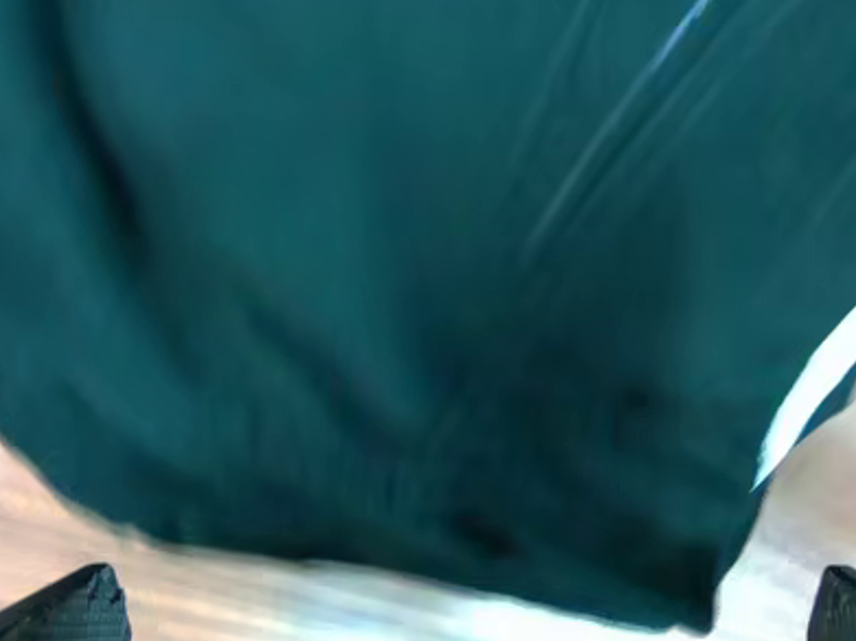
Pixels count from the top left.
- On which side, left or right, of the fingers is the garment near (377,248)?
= left
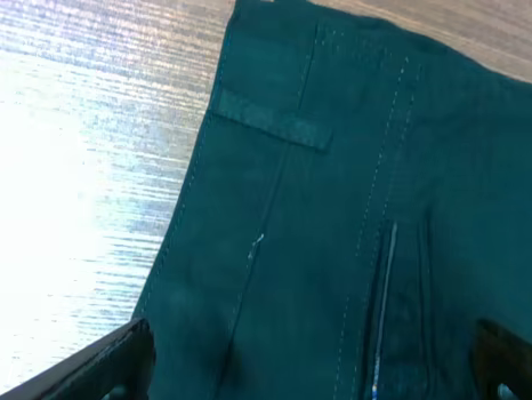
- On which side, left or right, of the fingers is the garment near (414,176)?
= right
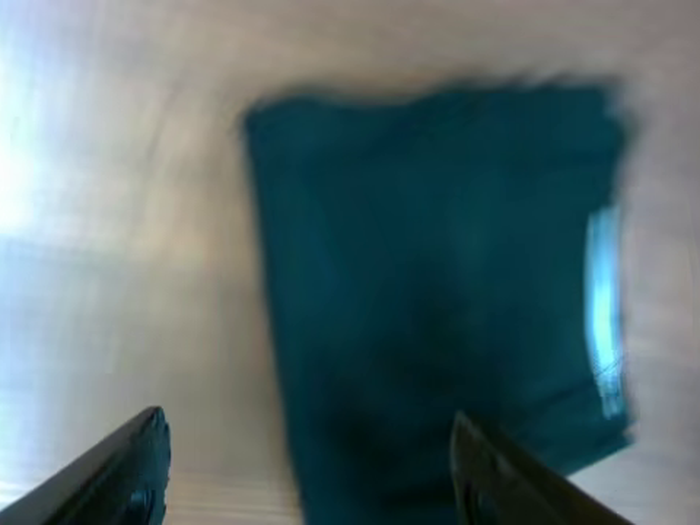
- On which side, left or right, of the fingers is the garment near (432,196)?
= right
